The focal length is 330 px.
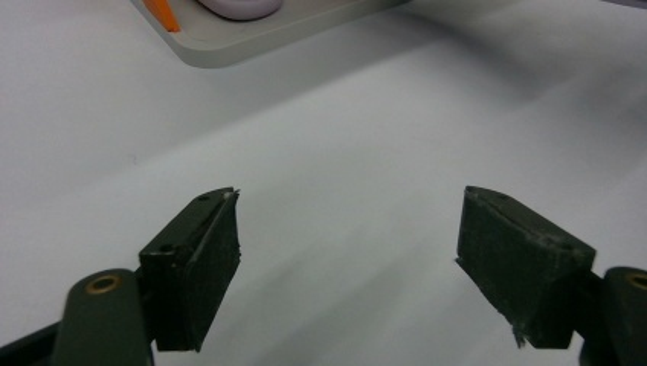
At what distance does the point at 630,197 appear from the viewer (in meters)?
0.157

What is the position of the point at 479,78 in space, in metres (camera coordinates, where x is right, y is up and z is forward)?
(0.097, 0.065, 0.205)

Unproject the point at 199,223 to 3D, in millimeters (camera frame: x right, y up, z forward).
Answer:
(-28, -9, 74)

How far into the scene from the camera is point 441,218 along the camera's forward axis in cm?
14.4

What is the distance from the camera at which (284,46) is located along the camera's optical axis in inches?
8.44

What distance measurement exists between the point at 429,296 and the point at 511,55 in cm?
18.5

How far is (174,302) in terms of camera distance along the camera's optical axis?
0.211ft

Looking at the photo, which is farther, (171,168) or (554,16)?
(554,16)

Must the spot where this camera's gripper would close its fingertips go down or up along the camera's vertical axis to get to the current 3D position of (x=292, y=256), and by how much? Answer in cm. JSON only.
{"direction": "down", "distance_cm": 2.1}

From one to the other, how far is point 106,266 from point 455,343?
130 mm

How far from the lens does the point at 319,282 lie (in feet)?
0.407

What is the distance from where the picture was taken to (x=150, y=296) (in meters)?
0.064

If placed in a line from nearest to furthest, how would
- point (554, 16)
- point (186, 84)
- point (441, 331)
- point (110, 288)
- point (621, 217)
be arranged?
1. point (110, 288)
2. point (441, 331)
3. point (621, 217)
4. point (186, 84)
5. point (554, 16)

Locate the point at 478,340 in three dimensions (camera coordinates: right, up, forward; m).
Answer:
(0.054, -0.055, 0.115)

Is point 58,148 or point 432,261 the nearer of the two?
point 432,261

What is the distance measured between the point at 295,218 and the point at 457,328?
7.3cm

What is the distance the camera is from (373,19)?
0.792 feet

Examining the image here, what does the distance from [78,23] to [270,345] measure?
0.794ft

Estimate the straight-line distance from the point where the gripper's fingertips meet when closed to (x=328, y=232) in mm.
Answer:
28

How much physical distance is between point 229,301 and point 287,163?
0.066 metres

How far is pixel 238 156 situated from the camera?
15.8 cm

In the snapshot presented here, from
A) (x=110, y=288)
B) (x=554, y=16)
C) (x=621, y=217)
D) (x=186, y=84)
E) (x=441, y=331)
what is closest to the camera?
(x=110, y=288)

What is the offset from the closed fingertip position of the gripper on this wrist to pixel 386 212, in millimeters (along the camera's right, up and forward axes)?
(18, -5, 30)

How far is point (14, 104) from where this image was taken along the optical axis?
0.559ft

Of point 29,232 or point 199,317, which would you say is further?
point 29,232

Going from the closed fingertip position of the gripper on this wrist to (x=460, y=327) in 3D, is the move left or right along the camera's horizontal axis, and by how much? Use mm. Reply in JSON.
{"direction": "right", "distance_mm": 39}

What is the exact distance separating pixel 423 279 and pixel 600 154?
0.128 metres
